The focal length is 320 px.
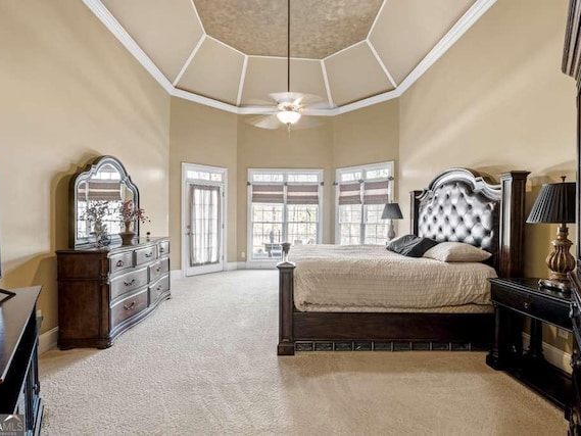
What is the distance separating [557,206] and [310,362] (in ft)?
7.17

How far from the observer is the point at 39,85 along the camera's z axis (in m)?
2.92

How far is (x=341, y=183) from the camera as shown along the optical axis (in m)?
6.90

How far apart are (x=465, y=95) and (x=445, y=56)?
0.85 meters

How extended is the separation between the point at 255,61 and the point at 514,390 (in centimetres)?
614

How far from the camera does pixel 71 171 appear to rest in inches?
133

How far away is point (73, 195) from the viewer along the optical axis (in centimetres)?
322

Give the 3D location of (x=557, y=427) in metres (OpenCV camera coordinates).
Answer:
(1.63, 1.28, 1.99)

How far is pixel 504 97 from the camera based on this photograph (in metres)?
3.31

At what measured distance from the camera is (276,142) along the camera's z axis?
23.1ft

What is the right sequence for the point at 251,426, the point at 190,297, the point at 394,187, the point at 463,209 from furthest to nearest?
the point at 394,187 → the point at 190,297 → the point at 463,209 → the point at 251,426

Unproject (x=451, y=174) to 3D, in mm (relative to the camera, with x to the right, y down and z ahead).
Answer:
(2009, -547, 4042)

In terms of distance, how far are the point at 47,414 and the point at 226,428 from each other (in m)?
1.17

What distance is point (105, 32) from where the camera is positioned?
3951mm

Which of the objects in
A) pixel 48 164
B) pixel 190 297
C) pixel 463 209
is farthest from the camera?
pixel 190 297

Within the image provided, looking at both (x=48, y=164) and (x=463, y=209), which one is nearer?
(x=48, y=164)

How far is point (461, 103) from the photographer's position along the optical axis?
13.4ft

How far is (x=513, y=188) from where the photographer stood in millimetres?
2966

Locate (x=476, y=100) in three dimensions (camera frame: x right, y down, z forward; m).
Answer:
(2.16, -1.37, 3.78)

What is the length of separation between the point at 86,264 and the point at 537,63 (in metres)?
4.52

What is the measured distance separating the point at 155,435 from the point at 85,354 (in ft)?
4.87

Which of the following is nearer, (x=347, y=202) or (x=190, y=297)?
(x=190, y=297)

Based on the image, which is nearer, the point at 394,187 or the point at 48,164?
the point at 48,164
